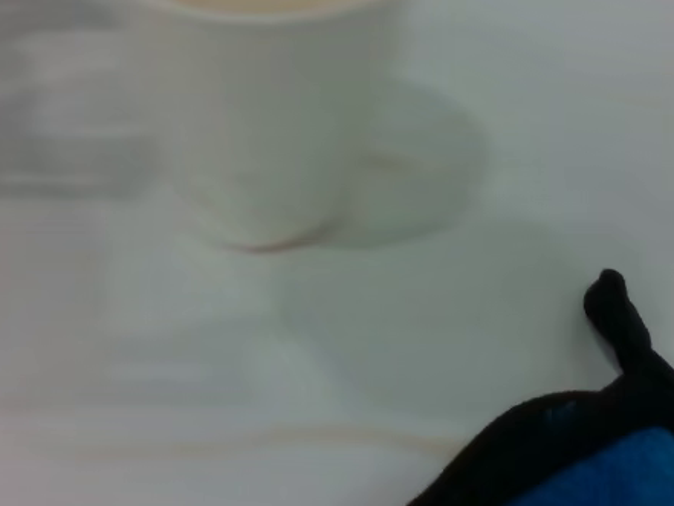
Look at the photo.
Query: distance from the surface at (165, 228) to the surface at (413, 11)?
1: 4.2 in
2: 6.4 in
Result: 1
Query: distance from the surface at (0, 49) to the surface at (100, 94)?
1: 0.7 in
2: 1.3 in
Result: 2
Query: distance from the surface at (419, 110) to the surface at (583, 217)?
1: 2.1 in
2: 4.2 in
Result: 1
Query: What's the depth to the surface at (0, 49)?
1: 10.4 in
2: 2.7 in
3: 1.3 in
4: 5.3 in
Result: 1
